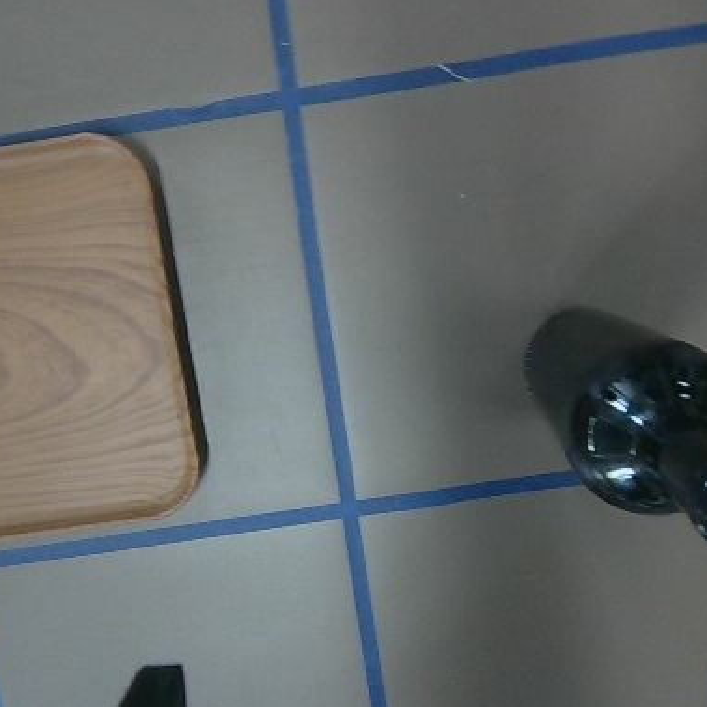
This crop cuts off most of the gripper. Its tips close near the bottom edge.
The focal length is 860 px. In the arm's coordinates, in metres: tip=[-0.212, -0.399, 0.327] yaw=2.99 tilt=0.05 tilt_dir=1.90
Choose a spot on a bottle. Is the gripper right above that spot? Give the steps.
Bottle: at (646, 413)
Where the gripper would land: (387, 377)
Gap right in the picture ≈ 0.094 m
Gap up in the picture ≈ 0.012 m (measured parallel to the ground, though from here the point appears below the landing spot)
Picture right, in the arm's axes = (cos(yaw), sin(yaw)) = (cos(2.99), sin(2.99)) = (-0.989, 0.151)
Picture up, in the arm's axes = (-sin(yaw), cos(yaw)) = (-0.151, -0.989)
Move = gap right × picture right + gap up × picture up = 0.094 × (-0.989, 0.151) + 0.012 × (-0.151, -0.989) = (-0.095, 0.002) m
Target = tip + move = (-0.212, -0.399) + (-0.095, 0.002) = (-0.307, -0.397) m
Length of the move = √((-0.095)² + 0.002²) = 0.095 m
Lined up (within 0.02 m)? 0.095 ≥ 0.02, so no
